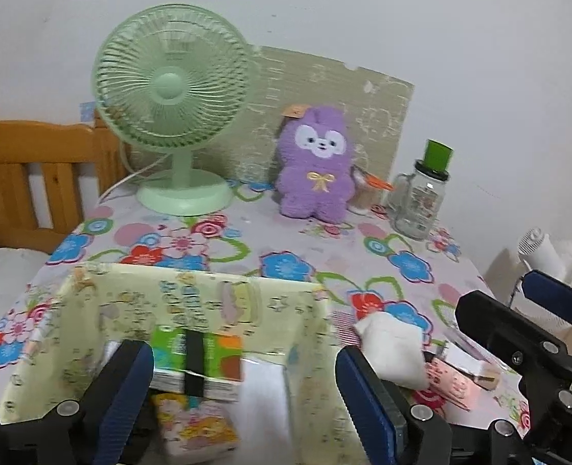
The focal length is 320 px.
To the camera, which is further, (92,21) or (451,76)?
(451,76)

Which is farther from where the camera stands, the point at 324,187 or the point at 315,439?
the point at 324,187

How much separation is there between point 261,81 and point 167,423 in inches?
22.55

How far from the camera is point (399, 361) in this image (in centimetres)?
27.9

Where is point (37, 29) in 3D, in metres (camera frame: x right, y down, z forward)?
(-0.516, -0.477, 0.420)

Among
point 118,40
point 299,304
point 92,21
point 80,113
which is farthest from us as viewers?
point 80,113

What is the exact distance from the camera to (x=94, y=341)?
0.210m

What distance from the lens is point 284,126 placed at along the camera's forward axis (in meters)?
0.596

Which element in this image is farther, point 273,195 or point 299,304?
point 273,195

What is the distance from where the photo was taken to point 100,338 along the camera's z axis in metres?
0.223

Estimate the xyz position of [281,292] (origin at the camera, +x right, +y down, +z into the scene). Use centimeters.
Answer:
(-0.3, 4.5, 23.3)

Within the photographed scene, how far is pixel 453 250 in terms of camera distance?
58.0 cm

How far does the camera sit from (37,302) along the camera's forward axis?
26.5 cm

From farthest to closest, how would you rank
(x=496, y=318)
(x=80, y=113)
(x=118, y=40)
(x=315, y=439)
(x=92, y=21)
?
1. (x=80, y=113)
2. (x=92, y=21)
3. (x=118, y=40)
4. (x=315, y=439)
5. (x=496, y=318)

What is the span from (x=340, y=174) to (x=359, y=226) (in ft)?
0.334

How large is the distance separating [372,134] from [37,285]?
2.109 feet

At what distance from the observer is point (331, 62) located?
0.546 meters

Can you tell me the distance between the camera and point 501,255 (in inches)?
31.20

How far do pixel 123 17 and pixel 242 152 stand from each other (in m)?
0.387

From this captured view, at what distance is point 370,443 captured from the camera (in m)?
0.074

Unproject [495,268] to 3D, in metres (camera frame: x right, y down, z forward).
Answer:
(0.658, 0.092, 0.817)

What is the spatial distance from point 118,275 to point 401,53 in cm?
63.1

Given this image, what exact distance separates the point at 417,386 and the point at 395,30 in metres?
0.611
